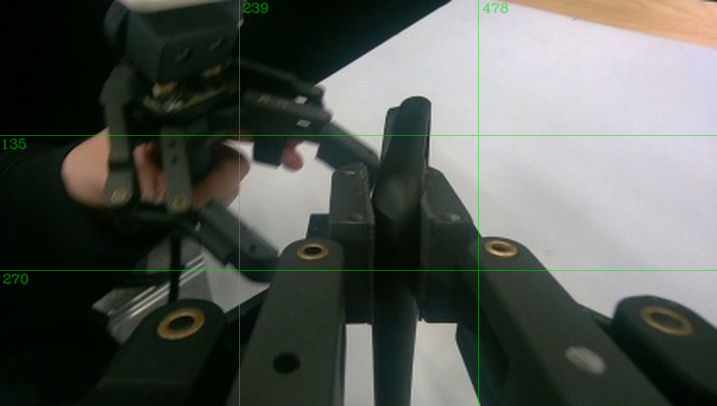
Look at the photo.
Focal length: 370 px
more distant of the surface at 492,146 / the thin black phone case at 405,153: the surface at 492,146
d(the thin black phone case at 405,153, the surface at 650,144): 0.285 meters
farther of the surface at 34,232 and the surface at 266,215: the surface at 266,215
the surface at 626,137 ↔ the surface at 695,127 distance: 0.044 meters
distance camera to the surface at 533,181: 0.301 meters
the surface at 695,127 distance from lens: 0.280 meters
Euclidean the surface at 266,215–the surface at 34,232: 0.187 meters
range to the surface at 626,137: 0.296 meters
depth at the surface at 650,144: 0.284 meters
